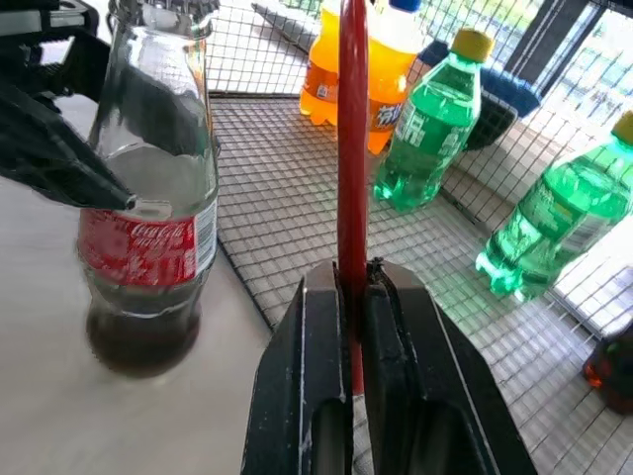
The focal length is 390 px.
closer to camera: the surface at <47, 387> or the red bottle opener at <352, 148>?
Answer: the red bottle opener at <352, 148>
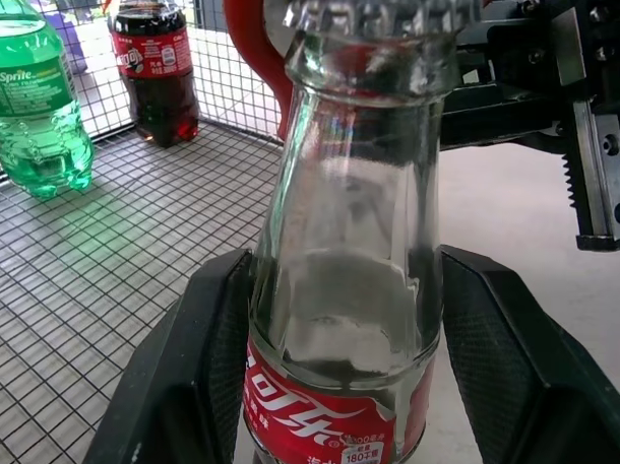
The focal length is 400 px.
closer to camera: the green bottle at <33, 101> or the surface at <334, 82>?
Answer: the surface at <334, 82>
